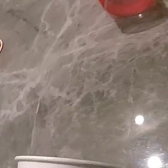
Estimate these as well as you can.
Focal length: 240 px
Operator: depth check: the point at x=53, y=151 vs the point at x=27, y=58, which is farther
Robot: Probably the point at x=27, y=58.
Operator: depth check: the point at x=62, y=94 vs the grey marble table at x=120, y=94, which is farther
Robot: Probably the point at x=62, y=94.
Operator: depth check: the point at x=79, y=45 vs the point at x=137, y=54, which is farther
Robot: Probably the point at x=79, y=45.
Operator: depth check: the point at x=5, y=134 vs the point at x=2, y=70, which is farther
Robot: Probably the point at x=2, y=70.
